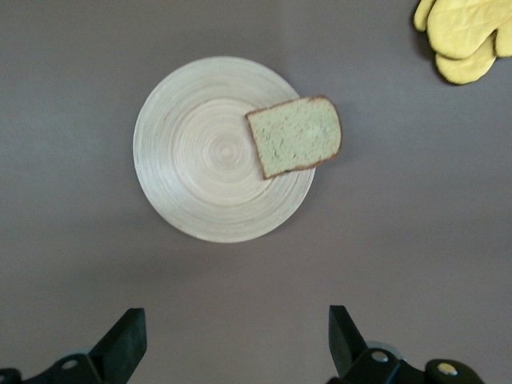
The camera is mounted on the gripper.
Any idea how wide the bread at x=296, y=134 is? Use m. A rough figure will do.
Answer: approximately 0.14 m
